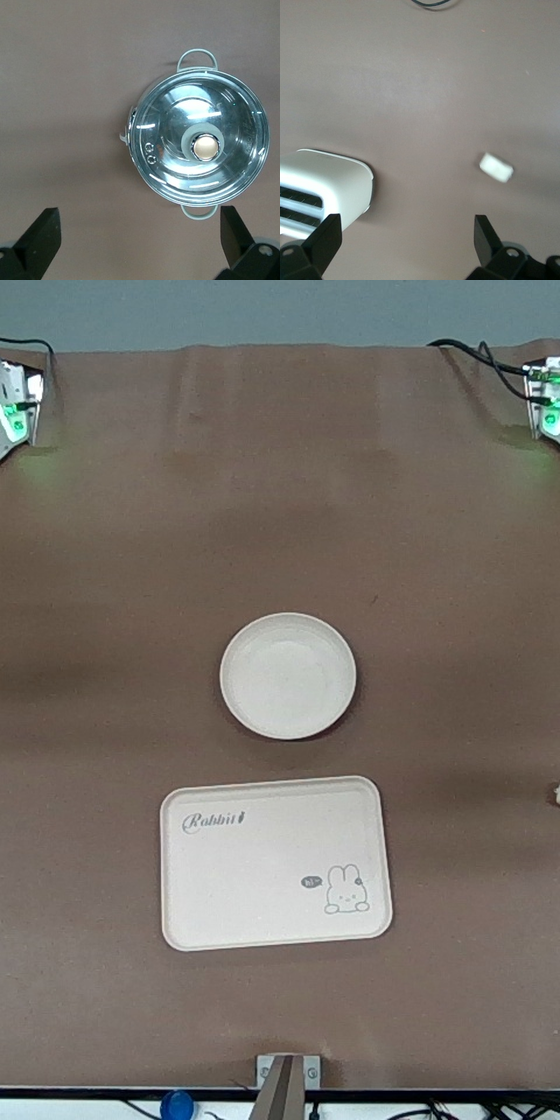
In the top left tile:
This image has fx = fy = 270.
### How far does the hand need to go straight ahead to be even with the pot at (198, 146)?
a. 362 millimeters
b. 248 millimeters
b.

### Camera view: the pot at (198, 146) left or right of the gripper?
a. left
b. right
b.

